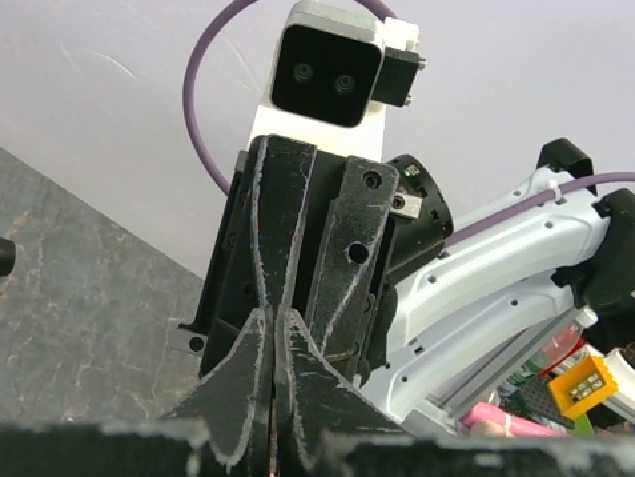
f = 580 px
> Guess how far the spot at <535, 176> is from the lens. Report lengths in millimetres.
431
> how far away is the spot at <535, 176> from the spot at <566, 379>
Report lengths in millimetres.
735
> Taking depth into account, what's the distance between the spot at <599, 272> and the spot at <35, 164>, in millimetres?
699
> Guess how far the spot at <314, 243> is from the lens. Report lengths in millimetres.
213
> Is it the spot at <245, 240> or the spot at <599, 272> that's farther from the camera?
spot at <599, 272>
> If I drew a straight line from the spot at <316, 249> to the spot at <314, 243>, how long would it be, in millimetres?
3
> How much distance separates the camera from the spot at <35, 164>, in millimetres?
776
